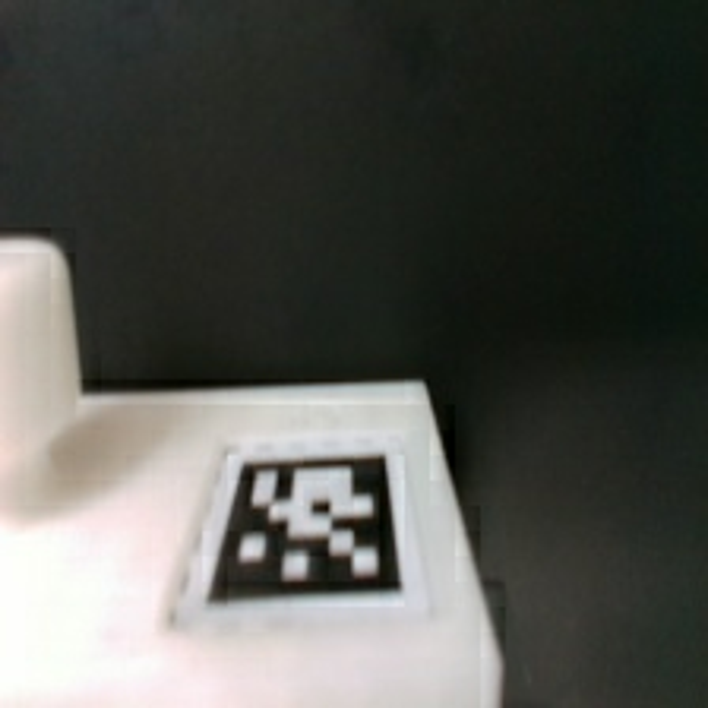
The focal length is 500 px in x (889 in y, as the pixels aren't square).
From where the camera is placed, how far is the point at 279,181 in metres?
0.095

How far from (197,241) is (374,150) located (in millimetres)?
36

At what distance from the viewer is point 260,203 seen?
3.78 inches

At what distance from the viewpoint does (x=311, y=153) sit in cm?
9.4

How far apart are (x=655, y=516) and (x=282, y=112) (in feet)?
0.297

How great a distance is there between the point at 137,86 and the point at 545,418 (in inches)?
3.44

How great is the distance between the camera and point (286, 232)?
9.7 cm

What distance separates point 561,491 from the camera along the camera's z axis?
0.105 metres

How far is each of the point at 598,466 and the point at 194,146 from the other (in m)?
0.089

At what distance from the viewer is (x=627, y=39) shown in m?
0.091

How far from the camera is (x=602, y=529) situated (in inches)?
4.21

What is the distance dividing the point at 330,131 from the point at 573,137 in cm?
4.6

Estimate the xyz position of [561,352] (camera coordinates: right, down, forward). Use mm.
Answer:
(41, 0, 101)

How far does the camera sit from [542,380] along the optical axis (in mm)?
102

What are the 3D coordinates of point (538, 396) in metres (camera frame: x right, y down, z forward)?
(0.037, 0.006, 0.102)

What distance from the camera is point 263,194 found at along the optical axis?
0.314 feet

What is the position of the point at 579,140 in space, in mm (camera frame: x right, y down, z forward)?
(42, -22, 94)
